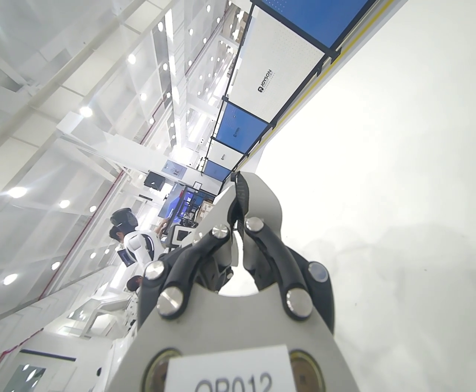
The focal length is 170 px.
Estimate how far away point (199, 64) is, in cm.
577.6
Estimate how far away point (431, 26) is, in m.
0.199
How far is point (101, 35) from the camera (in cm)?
376.4
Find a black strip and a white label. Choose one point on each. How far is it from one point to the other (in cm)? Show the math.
Black strip: at (53, 355), depth ~ 410.8 cm
White label: at (263, 369), depth ~ 4.6 cm
Offset in the image plane ~ 645.4 cm
Depth offset = 410.8 - 4.6 = 406.2 cm
Total distance = sqrt(offset in the image plane**2 + depth offset**2) = sqrt(645.4**2 + 406.2**2) = 762.6 cm
